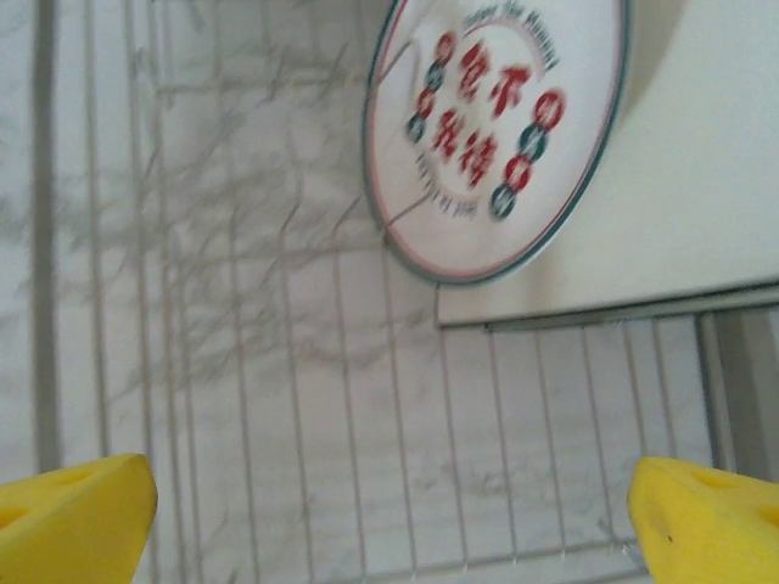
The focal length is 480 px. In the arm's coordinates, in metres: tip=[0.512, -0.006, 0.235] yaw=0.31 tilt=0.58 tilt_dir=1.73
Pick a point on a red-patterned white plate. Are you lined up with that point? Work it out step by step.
Red-patterned white plate: at (499, 134)
Going straight down, the gripper lands at: (360, 401)
Error right in the picture ≈ 0.062 m
Error up in the picture ≈ 0.131 m
Picture right, in the arm's axes = (cos(yaw), sin(yaw)) = (cos(0.31), sin(0.31)) = (0.952, 0.305)
Picture up, in the arm's axes = (-sin(yaw), cos(yaw)) = (-0.305, 0.952)
Move = error right × picture right + error up × picture up = 0.062 × (0.952, 0.305) + 0.131 × (-0.305, 0.952) = (0.019, 0.144) m
Target = tip + move = (0.512, -0.006) + (0.019, 0.144) = (0.531, 0.138) m
Distance to move = √(0.019² + 0.144²) = 0.145 m
Lined up (within 0.02 m)? 0.145 ≥ 0.02, so no
